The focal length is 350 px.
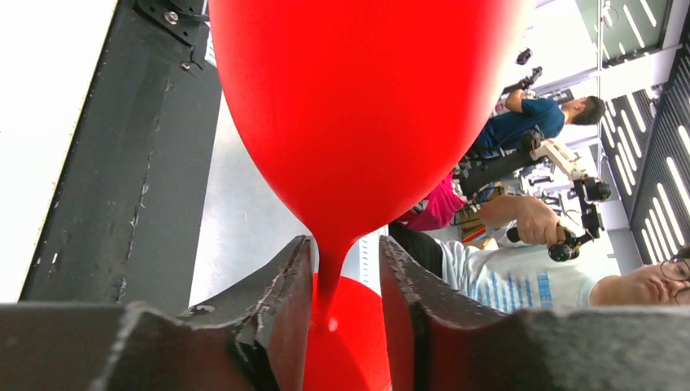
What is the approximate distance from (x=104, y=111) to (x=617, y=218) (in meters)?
5.366

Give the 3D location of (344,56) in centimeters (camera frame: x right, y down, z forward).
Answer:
(-0.1, -3.1, 7.6)

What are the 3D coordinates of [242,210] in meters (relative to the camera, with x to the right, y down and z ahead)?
(-0.134, 0.014, 0.436)

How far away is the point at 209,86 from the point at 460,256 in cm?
89.9

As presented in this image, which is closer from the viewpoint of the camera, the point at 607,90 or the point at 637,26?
the point at 637,26

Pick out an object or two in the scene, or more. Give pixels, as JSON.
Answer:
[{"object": "red wine glass", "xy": [359, 107]}]

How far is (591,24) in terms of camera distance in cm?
327.6

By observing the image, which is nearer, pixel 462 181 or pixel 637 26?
pixel 462 181

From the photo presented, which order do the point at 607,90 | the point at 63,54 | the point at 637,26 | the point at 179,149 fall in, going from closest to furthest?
the point at 63,54 < the point at 179,149 < the point at 637,26 < the point at 607,90

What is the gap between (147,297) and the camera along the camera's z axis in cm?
31.5

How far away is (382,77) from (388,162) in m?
0.021

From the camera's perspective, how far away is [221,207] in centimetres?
41.0

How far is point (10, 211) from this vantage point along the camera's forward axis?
0.247m

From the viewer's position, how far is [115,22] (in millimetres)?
347

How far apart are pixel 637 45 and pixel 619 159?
1.331 metres

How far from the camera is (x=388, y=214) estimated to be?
102 millimetres

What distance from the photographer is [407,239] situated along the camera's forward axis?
1.035 meters

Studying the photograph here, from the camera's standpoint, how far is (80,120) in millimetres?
300
